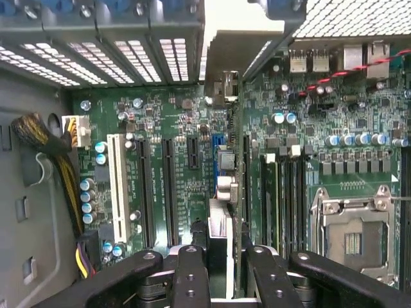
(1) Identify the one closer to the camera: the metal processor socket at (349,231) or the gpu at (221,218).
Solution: The gpu
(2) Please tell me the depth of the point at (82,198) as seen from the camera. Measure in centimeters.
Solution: Approximately 20.0 centimeters
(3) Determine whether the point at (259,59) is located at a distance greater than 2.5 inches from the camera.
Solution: Yes
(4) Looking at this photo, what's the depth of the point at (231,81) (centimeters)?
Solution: Approximately 12.2 centimeters
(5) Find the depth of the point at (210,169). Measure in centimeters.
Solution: Approximately 21.1 centimeters
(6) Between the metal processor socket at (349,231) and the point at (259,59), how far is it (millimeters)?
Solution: Approximately 169 millimeters
